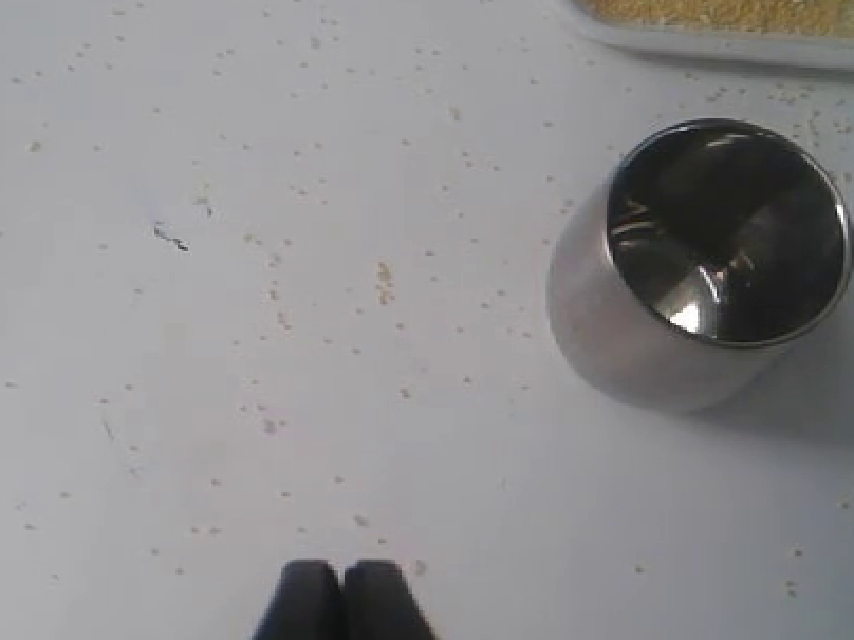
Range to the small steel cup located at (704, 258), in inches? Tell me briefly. In camera coordinates, the small steel cup located at (704, 258) has a depth of 13.2in.
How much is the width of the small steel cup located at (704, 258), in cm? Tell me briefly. The small steel cup located at (704, 258) measures 8.7cm across.
